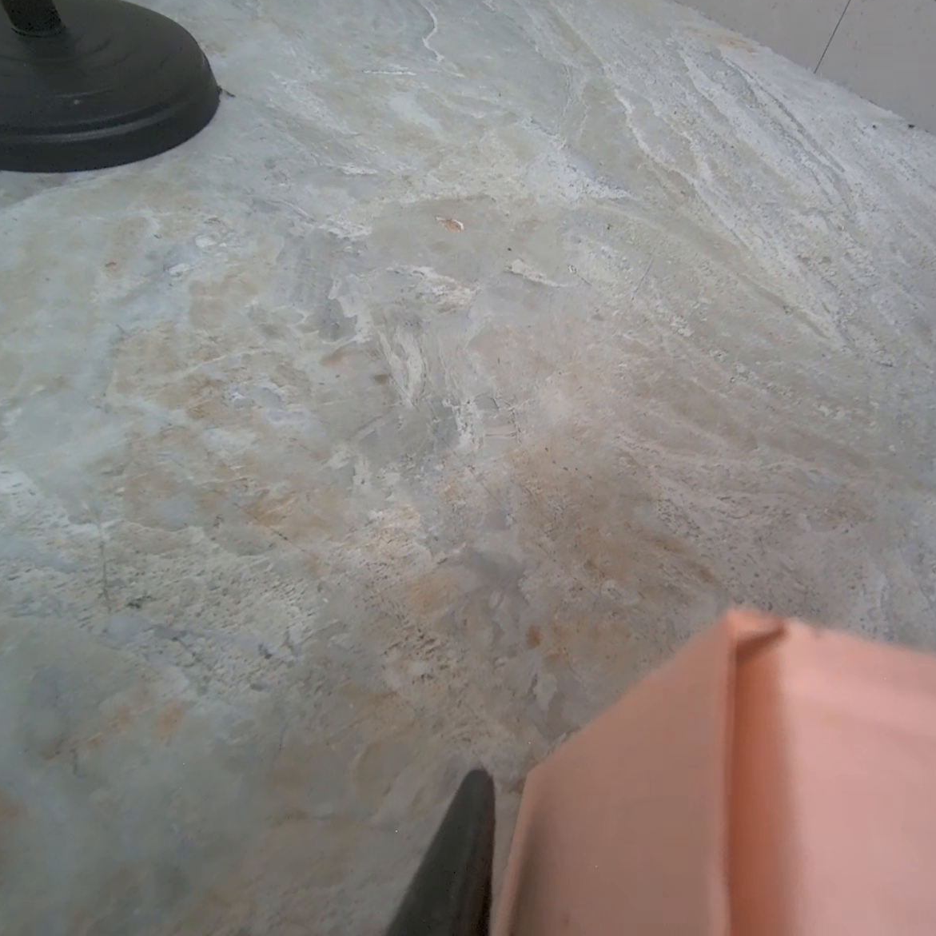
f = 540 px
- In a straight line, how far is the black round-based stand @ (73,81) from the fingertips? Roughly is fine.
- roughly 29 cm
